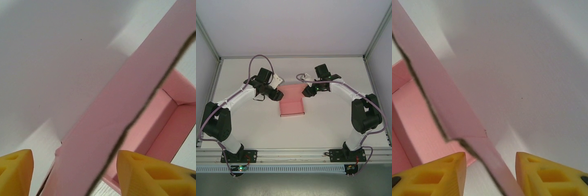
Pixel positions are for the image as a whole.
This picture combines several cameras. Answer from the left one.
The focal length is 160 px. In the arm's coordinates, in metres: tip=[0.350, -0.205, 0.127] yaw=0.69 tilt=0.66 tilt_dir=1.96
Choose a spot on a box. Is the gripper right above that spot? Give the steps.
Box: pixel (174, 110)
Where the gripper would land: (58, 140)
Error right in the image ≈ 0.170 m
Error up in the image ≈ 0.040 m
Image right, in the arm's axes = (cos(yaw), sin(yaw)) = (cos(0.69), sin(0.69)) = (0.771, 0.637)
Image up, in the arm's axes = (-sin(yaw), cos(yaw)) = (-0.637, 0.771)
Move = error right · image right + error up · image up = 0.170 · (0.771, 0.637) + 0.040 · (-0.637, 0.771) = (0.106, 0.139) m
Target = tip + move = (0.350, -0.205) + (0.106, 0.139) = (0.456, -0.066) m
Length of the move = √(0.106² + 0.139²) = 0.175 m
Lined up (within 0.02 m)? 0.175 ≥ 0.02, so no
